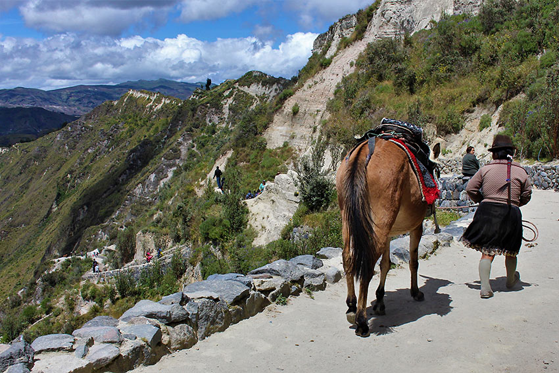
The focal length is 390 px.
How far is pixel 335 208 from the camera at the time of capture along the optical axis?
49.4 ft

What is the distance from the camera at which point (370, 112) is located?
76.6 ft

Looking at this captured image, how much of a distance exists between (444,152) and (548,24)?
8.58 m

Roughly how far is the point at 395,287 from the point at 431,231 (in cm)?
415

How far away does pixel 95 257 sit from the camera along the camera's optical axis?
108ft

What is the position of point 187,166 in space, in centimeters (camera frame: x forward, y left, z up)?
(4822, 1139, 243)

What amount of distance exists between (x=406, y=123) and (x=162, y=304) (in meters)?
3.79

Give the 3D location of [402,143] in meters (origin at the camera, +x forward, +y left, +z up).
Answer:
(4.84, -1.52, 0.53)

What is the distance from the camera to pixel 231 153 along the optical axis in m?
30.6

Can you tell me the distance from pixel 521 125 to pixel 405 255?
11.2 metres

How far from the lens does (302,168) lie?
55.5 ft

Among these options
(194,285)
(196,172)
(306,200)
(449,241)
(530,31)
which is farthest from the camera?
(196,172)

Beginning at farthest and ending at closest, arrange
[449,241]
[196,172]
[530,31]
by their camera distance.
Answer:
[196,172] > [530,31] > [449,241]

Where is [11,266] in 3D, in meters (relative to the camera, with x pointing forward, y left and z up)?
(67.25, 46.08, -13.68)

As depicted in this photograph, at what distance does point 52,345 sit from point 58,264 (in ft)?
132

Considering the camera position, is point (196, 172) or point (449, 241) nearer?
point (449, 241)

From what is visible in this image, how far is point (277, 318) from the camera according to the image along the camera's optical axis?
495cm

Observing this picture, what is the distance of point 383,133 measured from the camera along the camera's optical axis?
16.6 feet

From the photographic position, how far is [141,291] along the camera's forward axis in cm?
1452

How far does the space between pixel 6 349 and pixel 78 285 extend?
22.4 metres

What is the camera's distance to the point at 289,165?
86.0ft

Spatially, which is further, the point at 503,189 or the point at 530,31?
the point at 530,31

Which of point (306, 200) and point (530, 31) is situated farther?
point (530, 31)
